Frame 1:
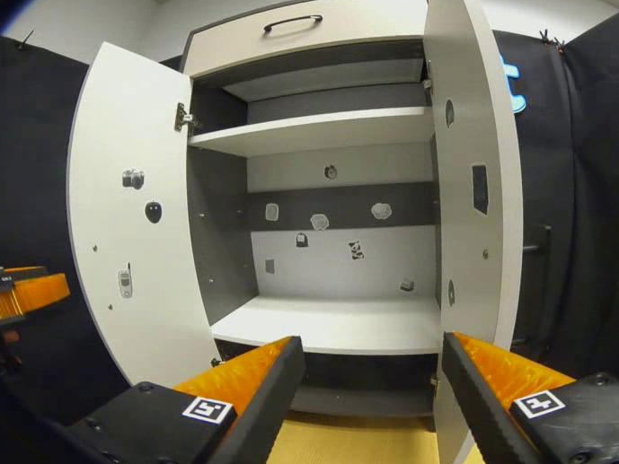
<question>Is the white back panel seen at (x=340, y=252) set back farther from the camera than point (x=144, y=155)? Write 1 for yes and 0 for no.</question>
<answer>1</answer>
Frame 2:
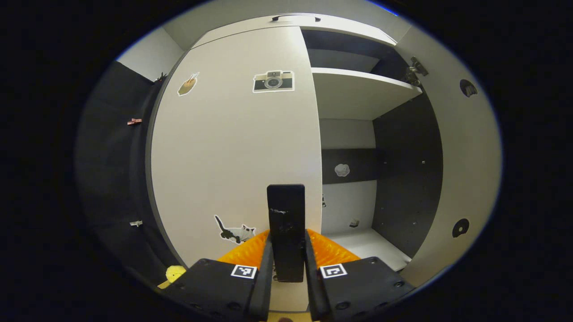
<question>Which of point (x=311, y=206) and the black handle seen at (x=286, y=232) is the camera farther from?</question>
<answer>point (x=311, y=206)</answer>
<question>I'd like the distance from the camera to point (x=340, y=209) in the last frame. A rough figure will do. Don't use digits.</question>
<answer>seventeen inches</answer>
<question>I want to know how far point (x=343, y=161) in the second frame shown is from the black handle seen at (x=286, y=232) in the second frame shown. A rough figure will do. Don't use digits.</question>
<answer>fifteen inches</answer>
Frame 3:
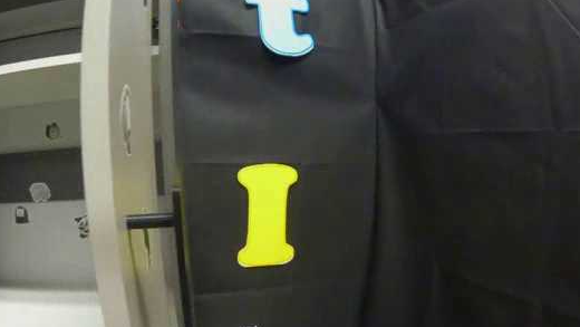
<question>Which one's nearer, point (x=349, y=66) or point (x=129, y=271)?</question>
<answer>point (x=129, y=271)</answer>
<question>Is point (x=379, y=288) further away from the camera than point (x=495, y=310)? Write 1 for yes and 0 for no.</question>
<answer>1</answer>
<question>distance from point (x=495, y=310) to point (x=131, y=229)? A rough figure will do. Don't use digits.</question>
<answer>twenty-nine inches</answer>
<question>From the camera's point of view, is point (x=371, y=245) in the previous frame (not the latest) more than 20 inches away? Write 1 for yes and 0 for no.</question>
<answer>0</answer>
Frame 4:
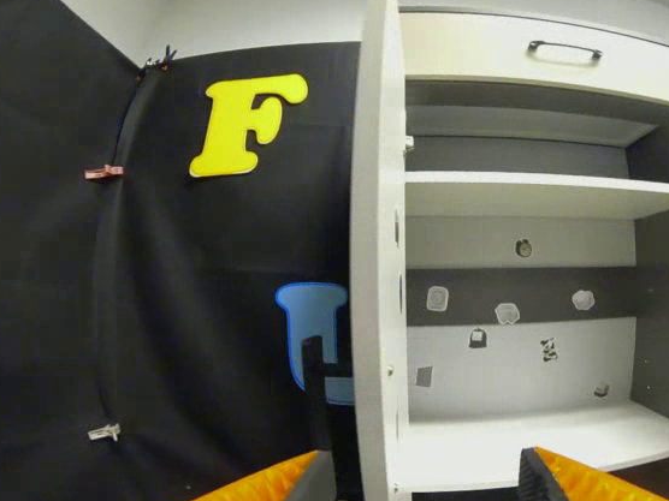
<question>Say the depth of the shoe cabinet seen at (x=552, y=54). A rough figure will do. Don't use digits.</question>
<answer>fifteen inches</answer>
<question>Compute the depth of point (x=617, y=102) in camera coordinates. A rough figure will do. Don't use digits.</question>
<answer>fifteen inches</answer>
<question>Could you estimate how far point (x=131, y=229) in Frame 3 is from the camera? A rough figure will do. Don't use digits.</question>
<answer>seven inches</answer>
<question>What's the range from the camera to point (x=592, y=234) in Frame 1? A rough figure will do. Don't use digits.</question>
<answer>twenty-two inches</answer>
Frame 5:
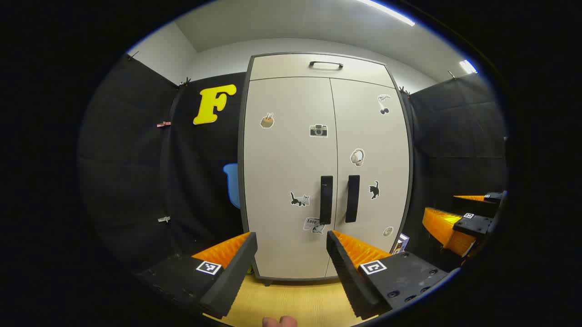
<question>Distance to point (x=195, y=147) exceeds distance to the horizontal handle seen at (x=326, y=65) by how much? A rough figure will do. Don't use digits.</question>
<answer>fifteen inches</answer>
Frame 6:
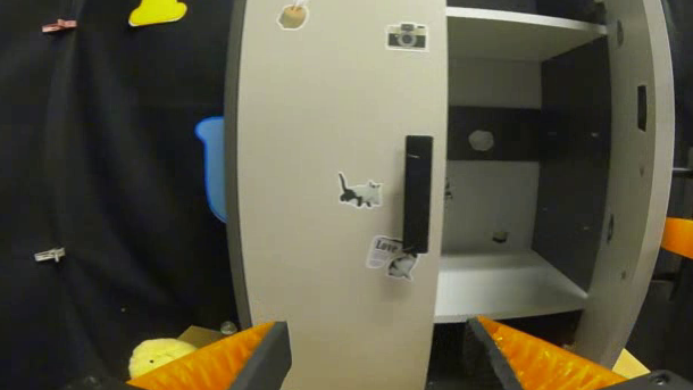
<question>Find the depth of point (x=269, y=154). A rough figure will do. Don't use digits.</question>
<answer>seventeen inches</answer>
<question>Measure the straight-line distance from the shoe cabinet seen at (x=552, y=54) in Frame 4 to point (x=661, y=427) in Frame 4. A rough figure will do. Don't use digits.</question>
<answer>twenty-five inches</answer>
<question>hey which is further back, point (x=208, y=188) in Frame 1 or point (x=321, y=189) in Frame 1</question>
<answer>point (x=321, y=189) in Frame 1</answer>
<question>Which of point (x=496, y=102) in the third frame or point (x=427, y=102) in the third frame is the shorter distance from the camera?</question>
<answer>point (x=496, y=102) in the third frame</answer>
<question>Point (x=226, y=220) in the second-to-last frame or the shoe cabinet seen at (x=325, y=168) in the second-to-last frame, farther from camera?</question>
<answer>point (x=226, y=220) in the second-to-last frame</answer>
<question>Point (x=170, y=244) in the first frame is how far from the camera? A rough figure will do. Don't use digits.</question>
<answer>eighteen inches</answer>
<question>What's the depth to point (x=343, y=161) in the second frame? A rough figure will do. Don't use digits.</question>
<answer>seventeen inches</answer>
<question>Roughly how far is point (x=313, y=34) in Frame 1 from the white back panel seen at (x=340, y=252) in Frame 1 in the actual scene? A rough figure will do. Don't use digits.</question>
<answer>twenty-two inches</answer>
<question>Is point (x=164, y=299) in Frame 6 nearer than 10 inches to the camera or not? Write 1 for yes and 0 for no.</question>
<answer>0</answer>
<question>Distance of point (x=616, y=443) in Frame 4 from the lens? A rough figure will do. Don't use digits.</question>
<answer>fourteen inches</answer>
